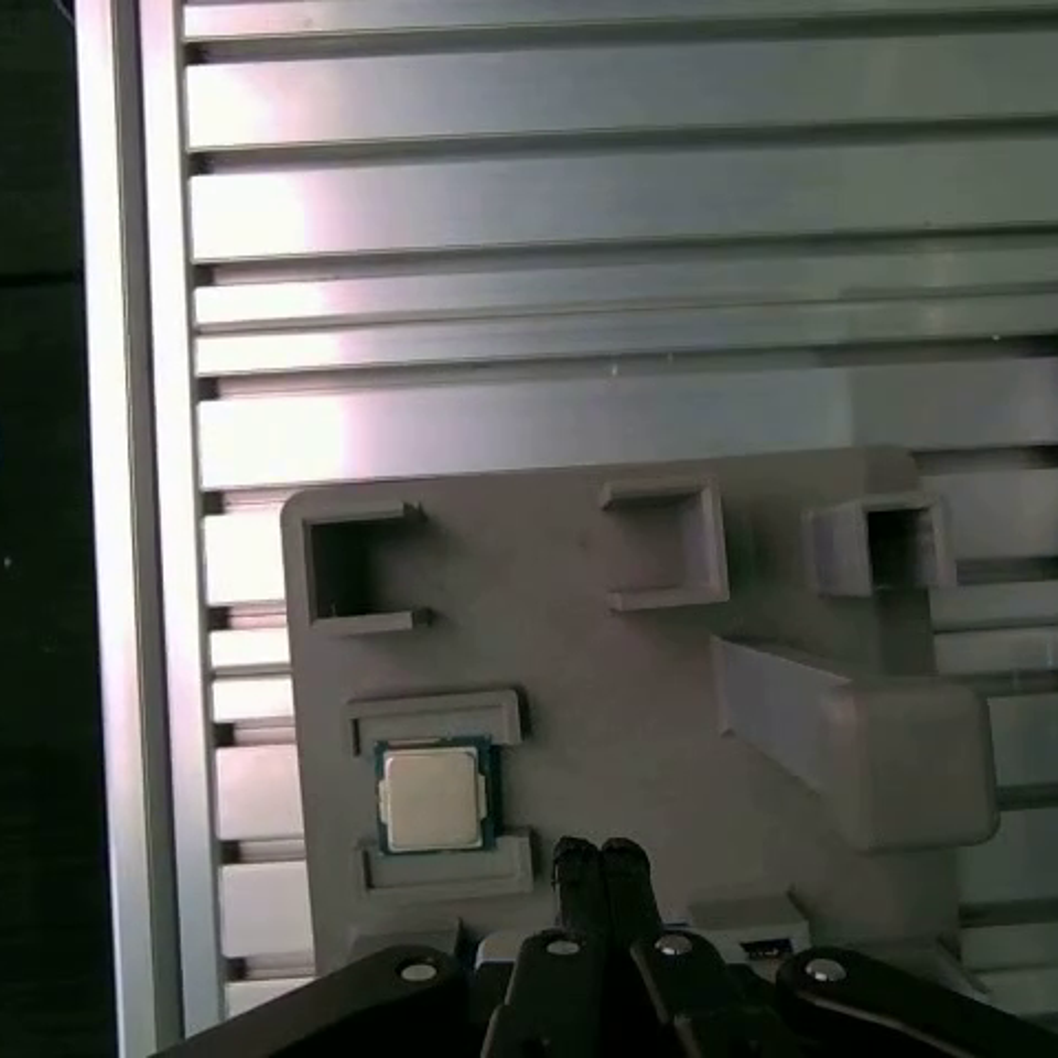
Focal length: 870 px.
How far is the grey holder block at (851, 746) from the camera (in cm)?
16.0
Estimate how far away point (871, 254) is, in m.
0.310
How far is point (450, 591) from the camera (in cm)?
29.5
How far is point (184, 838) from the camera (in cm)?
29.6
